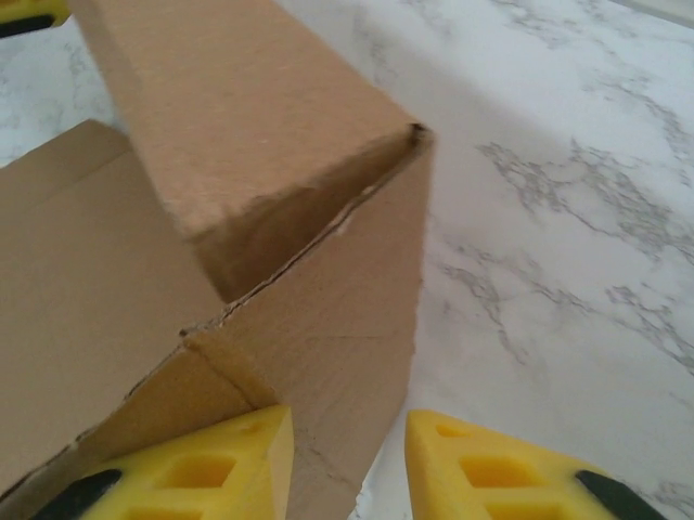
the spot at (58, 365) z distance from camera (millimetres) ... 248
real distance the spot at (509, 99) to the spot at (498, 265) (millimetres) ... 130
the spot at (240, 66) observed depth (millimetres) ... 99
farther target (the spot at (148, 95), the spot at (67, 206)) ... spot at (67, 206)
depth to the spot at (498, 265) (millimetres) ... 233
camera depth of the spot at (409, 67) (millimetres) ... 323
